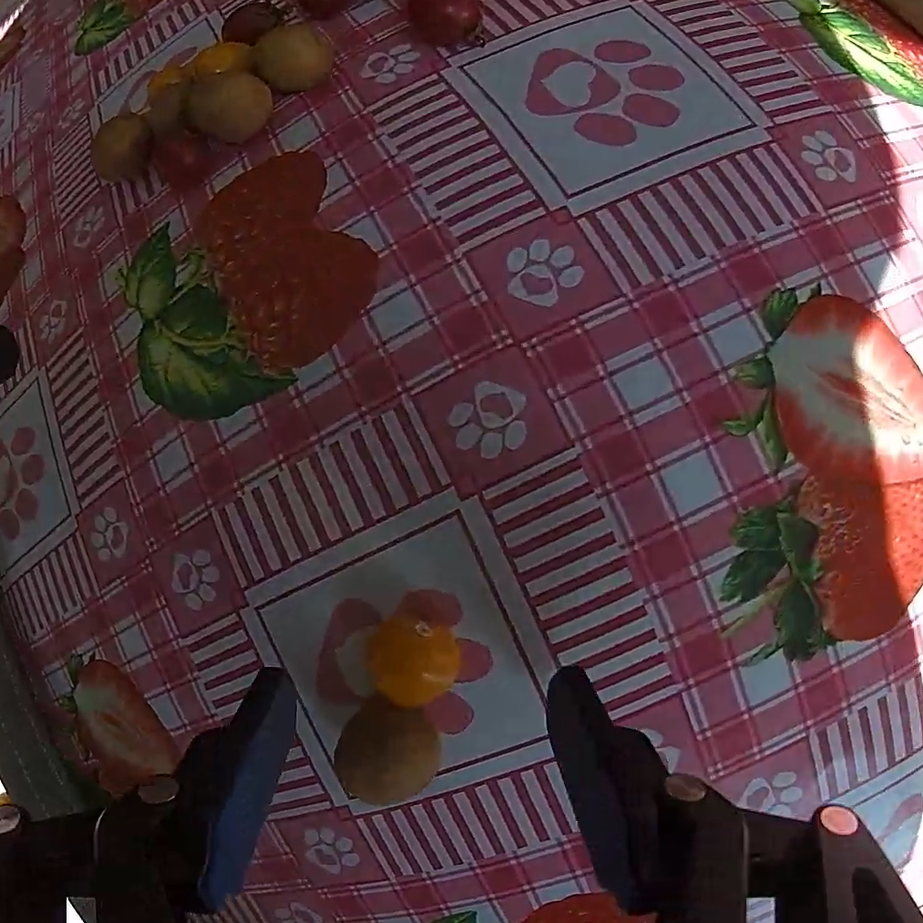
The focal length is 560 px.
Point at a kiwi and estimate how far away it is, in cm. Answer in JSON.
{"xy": [388, 761], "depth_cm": 12.3}
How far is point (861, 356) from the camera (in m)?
0.103
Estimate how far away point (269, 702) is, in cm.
10.1
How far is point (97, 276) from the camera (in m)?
0.167
